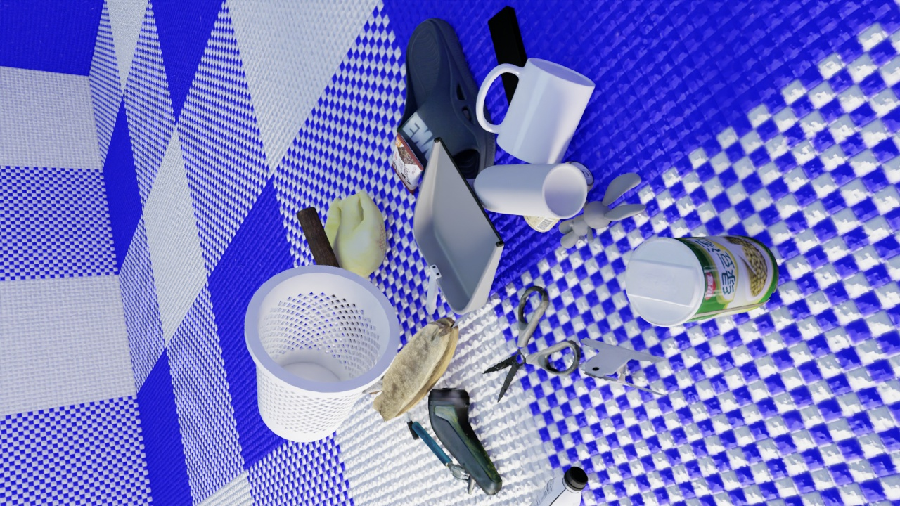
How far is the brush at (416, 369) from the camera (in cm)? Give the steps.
Edge pixels: (454, 320), (379, 414)
Actual size parallel to the image plane ≈ 15.8 cm
Size in pixels = √((454 - 379)² + (414 - 320)²) = 120 px
Focal length ≈ 650 px
Depth = focal length × actual size / size in pixels = 650 × 15.8 / 120 = 85.6 cm
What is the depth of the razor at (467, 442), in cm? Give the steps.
Edge pixels: (447, 387), (489, 495)
Actual size parallel to the image plane ≈ 14.8 cm
Size in pixels = √((489 - 447)² + (495 - 387)²) = 116 px
Depth = focal length × actual size / size in pixels = 650 × 14.8 / 116 = 82.9 cm
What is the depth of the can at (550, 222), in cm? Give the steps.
Edge pixels: (587, 167), (534, 230)
Actual size parallel to the image plane ≈ 8.8 cm
Size in pixels = √((587 - 534)² + (230 - 167)²) = 82 px
Depth = focal length × actual size / size in pixels = 650 × 8.8 / 82 = 69.8 cm
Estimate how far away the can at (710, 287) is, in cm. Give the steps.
Edge pixels: (624, 282), (778, 277)
Actual size parallel to the image plane ≈ 12.4 cm
Size in pixels = √((778 - 624)² + (282 - 277)²) = 154 px
Depth = focal length × actual size / size in pixels = 650 × 12.4 / 154 = 52.3 cm
